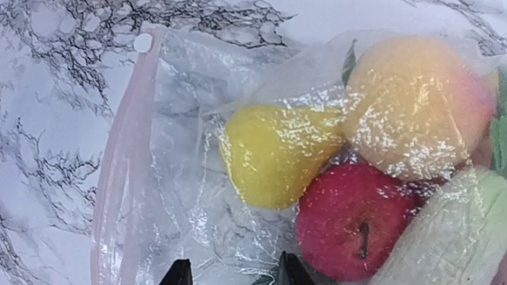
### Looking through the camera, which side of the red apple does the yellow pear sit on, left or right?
left

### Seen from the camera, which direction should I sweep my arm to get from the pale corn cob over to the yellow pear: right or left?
left

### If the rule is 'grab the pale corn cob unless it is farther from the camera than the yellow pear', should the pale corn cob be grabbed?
yes

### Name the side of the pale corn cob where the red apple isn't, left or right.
right

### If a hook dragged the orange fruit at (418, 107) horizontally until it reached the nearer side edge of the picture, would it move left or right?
right

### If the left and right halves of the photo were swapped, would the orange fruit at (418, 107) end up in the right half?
no

